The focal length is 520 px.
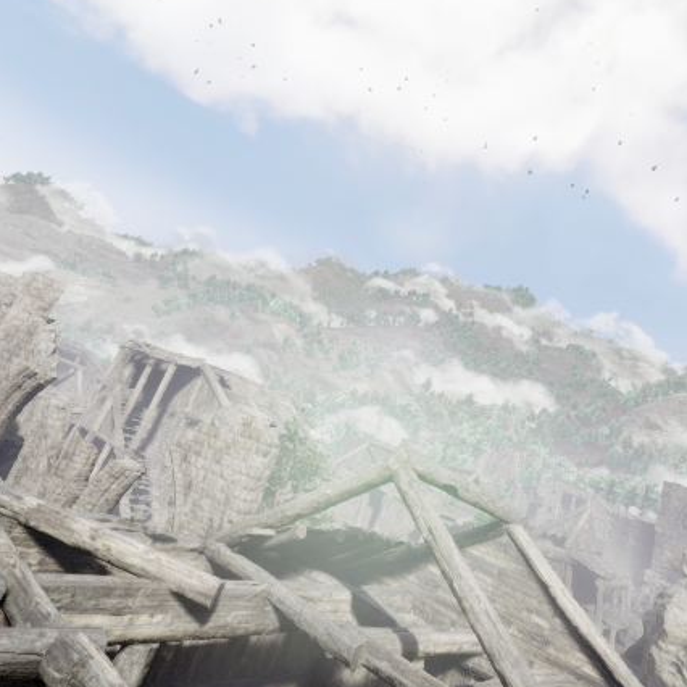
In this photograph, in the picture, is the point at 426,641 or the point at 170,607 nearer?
the point at 170,607

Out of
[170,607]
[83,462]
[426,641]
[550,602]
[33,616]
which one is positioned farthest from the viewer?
[83,462]

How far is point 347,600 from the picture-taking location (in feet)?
39.8

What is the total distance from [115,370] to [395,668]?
1254 inches

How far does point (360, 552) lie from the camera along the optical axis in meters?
14.5

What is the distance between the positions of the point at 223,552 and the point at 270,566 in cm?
193

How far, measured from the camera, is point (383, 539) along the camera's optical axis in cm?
1386

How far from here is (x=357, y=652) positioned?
9.27 metres

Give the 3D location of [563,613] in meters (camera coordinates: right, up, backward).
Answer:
(4.92, -5.90, -11.49)

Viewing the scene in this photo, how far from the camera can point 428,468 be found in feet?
35.3

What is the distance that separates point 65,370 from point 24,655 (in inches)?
2453

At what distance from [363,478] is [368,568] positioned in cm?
580

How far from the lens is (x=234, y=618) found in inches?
402

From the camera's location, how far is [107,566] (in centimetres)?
1112

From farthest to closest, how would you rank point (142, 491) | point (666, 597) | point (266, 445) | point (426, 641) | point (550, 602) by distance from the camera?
point (142, 491) > point (666, 597) > point (266, 445) > point (550, 602) > point (426, 641)

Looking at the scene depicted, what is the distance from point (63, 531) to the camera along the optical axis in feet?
31.9

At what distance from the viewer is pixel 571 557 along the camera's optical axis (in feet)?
108

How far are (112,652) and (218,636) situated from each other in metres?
3.00

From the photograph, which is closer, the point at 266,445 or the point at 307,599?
the point at 307,599

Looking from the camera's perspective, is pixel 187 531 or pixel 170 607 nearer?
pixel 170 607

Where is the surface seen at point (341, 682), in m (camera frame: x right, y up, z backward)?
(0.11, -8.92, -14.88)

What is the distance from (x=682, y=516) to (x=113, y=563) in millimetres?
57990

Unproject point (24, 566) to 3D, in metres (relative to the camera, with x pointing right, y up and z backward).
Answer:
(-4.30, -3.03, -8.19)
